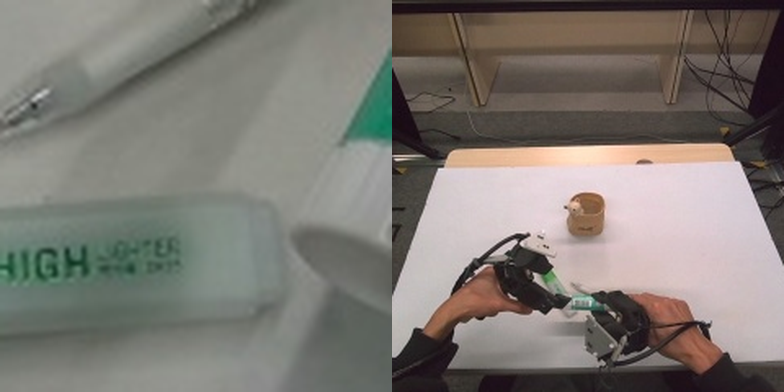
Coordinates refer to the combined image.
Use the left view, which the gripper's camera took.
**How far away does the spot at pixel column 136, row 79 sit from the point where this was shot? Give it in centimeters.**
19.8

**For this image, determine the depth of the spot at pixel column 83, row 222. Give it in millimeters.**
174

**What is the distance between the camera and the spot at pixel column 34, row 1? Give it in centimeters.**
19.8

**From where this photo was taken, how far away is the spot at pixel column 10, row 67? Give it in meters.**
0.194

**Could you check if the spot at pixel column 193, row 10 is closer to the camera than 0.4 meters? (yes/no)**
Yes

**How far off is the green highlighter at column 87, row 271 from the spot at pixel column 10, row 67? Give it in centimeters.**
5.2

